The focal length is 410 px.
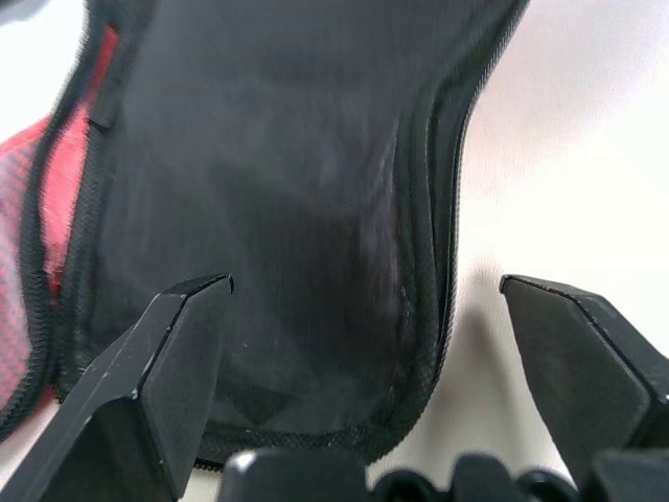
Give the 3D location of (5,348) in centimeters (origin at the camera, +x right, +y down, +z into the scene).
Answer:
(-12.9, 3.8, 15.9)

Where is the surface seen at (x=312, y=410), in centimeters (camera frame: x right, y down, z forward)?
(-0.6, 4.4, 11.6)

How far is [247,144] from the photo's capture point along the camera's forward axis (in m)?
0.154

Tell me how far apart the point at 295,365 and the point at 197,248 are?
2.27 inches

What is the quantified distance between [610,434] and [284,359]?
0.269ft

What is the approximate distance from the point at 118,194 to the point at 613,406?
17.9 cm

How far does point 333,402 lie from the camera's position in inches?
4.52

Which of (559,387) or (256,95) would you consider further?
(256,95)

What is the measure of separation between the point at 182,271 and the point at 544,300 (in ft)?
0.377

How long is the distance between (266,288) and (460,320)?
0.058m

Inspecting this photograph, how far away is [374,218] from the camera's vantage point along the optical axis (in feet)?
0.418

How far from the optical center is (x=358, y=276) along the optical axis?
0.403 ft

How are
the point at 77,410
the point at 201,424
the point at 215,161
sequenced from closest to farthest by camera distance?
the point at 77,410
the point at 201,424
the point at 215,161

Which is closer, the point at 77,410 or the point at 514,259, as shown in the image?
the point at 77,410

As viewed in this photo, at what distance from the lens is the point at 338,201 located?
0.136 meters

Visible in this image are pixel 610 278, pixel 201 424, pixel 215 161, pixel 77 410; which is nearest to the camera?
pixel 77 410

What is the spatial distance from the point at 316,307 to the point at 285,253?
20 mm

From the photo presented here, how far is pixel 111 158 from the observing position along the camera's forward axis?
179mm

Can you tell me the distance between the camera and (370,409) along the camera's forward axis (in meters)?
0.112

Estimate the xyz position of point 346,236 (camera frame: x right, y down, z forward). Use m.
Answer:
(0.004, -0.005, 0.129)

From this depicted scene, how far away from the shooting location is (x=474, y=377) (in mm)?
109

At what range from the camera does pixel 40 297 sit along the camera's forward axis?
15.9 centimetres

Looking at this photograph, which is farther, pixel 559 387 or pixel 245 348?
pixel 245 348
